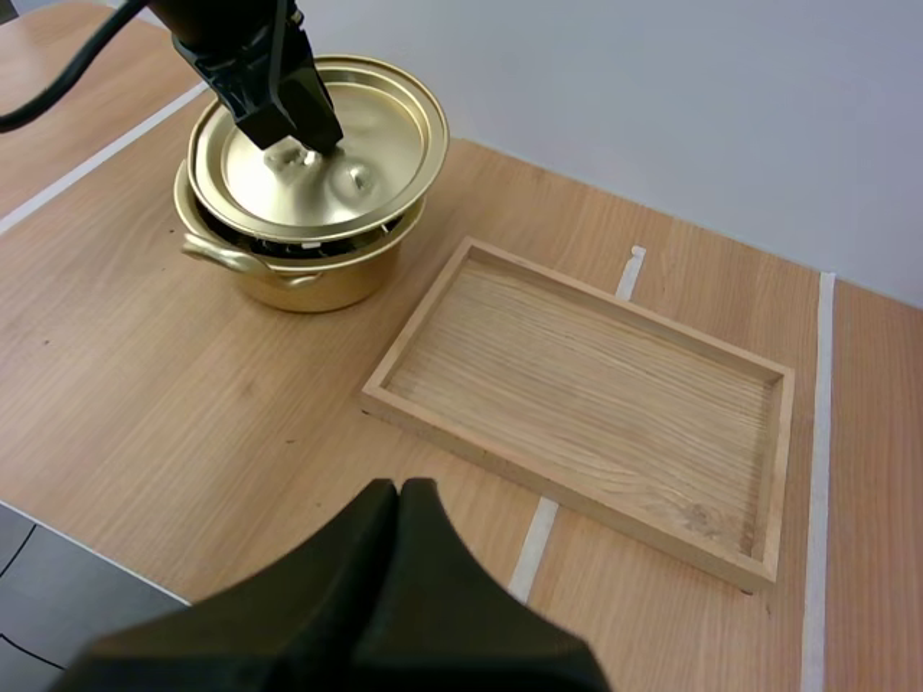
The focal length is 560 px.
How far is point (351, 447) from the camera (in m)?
0.347
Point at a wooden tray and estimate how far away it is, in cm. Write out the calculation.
Location: (639, 421)
Edges: (413, 314), (784, 487)
Size in the image = √((784 − 413)² + (487 − 314)²) = 409 px
True size ≈ 25.8 cm
Distance from the camera = focal length × true size ÷ size in the image = 560 × 25.8 ÷ 409 = 35.3 cm
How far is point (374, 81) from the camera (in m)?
0.390
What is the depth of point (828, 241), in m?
0.469
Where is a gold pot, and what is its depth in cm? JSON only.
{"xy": [322, 284], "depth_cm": 36.2}
